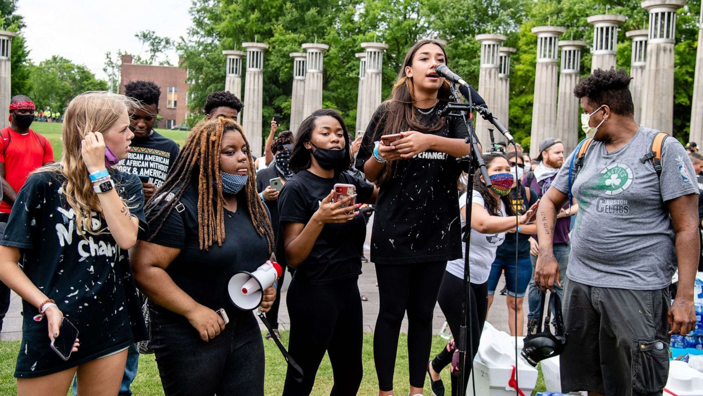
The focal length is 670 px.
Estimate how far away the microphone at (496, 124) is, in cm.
351.8
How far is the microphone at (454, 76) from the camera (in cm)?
381.2
